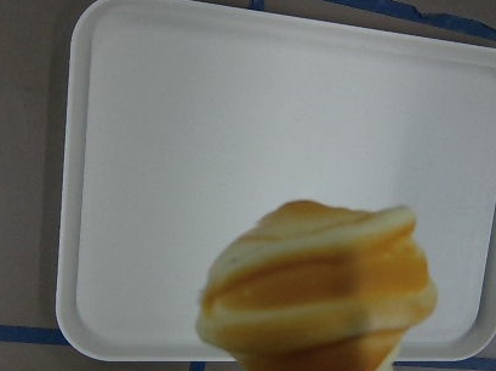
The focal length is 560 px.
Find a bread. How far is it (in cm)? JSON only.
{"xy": [314, 297], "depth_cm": 11.9}
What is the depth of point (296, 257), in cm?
12.2
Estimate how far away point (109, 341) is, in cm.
35.6
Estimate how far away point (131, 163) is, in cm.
34.4
